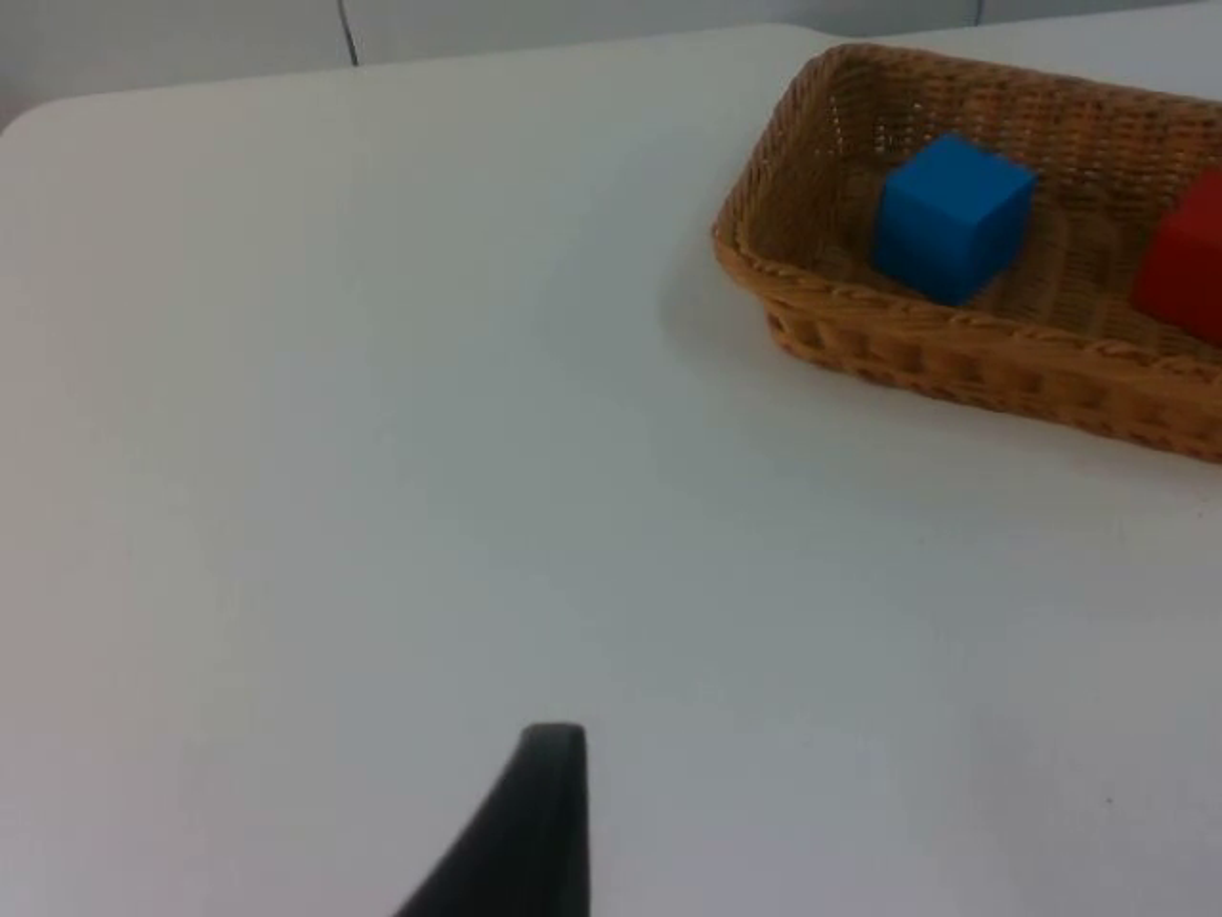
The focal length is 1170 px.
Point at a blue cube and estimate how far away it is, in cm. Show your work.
Pixel: (957, 201)
Opposite edges: (918, 289), (982, 152)
Apparent size = √((982 − 918)² + (289 − 152)²) = 151 px
Actual size ≈ 6.7 cm
Distance = focal length × actual size ÷ apparent size = 1170 × 6.7 ÷ 151 = 51.9 cm
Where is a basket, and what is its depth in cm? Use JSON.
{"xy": [1051, 342], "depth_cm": 46.0}
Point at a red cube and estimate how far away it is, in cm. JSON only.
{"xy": [1177, 287], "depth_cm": 52.5}
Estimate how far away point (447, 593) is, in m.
0.48
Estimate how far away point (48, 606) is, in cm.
48.1
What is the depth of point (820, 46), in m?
0.72
